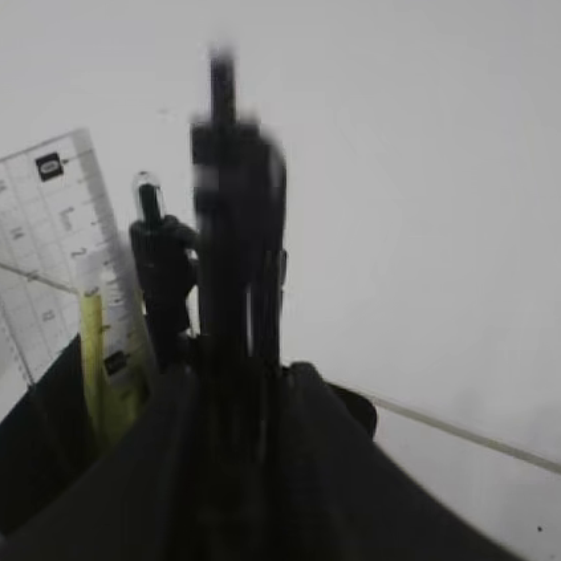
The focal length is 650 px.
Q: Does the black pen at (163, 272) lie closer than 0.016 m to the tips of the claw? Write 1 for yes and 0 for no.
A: 0
